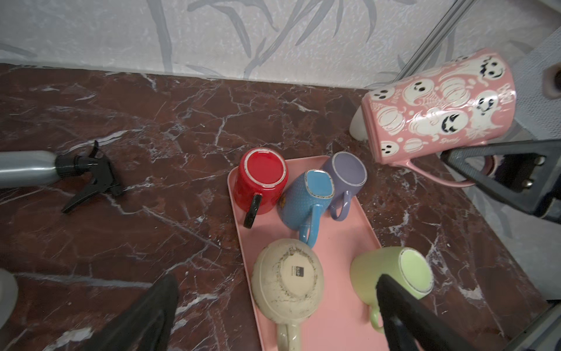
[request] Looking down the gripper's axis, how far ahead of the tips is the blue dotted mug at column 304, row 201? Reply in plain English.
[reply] 20 cm or so.
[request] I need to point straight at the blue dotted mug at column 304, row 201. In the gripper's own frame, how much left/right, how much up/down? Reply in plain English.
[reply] It's 4 cm right and 9 cm down in the gripper's frame.
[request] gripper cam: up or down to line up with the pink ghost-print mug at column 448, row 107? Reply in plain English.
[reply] Move the hand up.
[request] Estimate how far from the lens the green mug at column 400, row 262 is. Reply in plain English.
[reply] Maybe 28 cm.
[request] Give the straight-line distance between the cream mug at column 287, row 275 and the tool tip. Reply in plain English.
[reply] 16 cm in a straight line.
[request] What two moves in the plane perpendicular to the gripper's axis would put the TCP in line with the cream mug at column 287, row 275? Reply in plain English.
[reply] Aligning the claw with the cream mug at column 287, row 275 in the gripper frame takes 1 cm right and 13 cm down.
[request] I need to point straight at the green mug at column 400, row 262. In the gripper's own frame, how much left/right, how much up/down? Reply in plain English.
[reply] Aligning the claw with the green mug at column 400, row 262 in the tool frame takes 18 cm right and 14 cm down.
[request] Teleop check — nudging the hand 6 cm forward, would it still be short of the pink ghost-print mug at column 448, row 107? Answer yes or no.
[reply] Yes
